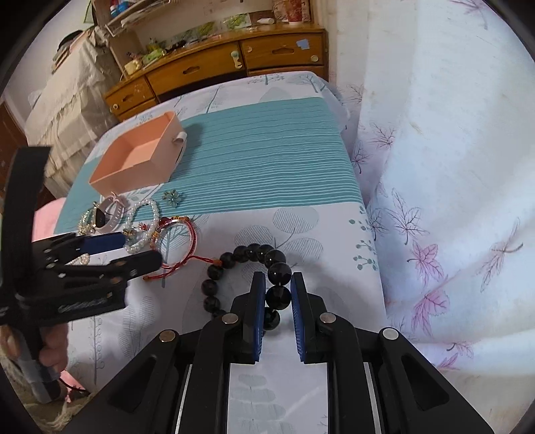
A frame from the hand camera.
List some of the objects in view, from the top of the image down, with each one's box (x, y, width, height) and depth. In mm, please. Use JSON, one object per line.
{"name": "wooden drawer cabinet", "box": [147, 43, 97, 52], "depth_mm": 638}
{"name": "wooden drawer cabinet", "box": [248, 65, 79, 15], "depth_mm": 690}
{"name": "wooden drawer cabinet", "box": [106, 77, 49, 40], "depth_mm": 710}
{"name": "wooden drawer cabinet", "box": [117, 98, 41, 24], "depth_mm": 796}
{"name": "pink plastic box", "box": [89, 112, 98, 85], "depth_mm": 307}
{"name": "red string bracelet", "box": [143, 216, 79, 64], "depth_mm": 226}

